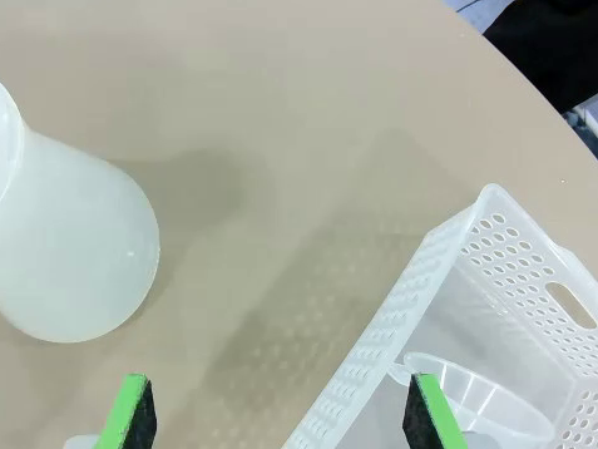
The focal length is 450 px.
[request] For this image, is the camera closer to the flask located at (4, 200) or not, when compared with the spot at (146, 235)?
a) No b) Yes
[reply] b
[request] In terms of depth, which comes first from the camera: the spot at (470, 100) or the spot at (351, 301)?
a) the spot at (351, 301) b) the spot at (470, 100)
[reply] a
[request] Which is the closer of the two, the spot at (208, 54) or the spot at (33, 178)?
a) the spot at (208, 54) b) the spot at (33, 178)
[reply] b
